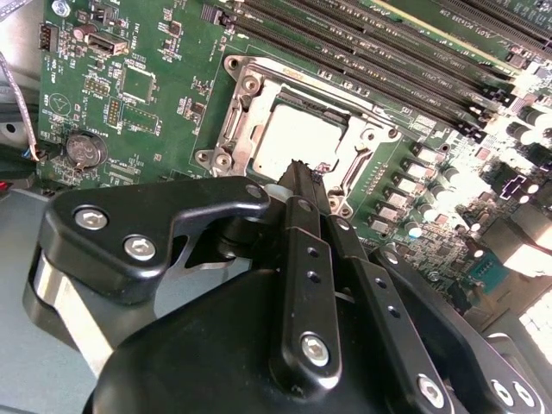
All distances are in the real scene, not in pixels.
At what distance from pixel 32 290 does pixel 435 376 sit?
0.09m

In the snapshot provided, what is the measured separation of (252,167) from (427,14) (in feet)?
0.38

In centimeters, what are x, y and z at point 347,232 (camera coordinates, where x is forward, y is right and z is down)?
(12.2, 2.6, 1.0)

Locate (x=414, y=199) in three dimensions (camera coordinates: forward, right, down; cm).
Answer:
(20.9, 8.6, -0.3)

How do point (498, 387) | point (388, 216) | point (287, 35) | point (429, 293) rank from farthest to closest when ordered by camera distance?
1. point (388, 216)
2. point (287, 35)
3. point (429, 293)
4. point (498, 387)

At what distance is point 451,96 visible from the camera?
0.17 m

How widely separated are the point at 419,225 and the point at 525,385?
0.457 ft

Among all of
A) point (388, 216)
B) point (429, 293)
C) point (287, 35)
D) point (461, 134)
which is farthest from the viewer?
point (388, 216)

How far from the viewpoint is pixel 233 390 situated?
0.189 feet

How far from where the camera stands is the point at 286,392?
6.1 centimetres

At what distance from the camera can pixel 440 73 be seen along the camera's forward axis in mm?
169

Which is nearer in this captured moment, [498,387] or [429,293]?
[498,387]

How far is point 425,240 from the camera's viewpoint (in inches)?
8.83

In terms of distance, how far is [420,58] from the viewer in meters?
0.17

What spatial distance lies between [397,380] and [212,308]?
3.9 centimetres

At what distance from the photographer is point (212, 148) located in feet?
0.65

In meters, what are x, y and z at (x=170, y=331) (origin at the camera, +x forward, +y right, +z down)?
(0.062, -0.019, 0.023)

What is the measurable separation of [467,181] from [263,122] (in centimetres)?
12.6

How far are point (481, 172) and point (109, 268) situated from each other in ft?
0.67

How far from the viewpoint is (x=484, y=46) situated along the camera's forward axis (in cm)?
16.5

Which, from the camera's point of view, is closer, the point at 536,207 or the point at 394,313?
the point at 394,313

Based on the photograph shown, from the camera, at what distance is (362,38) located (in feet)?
0.53
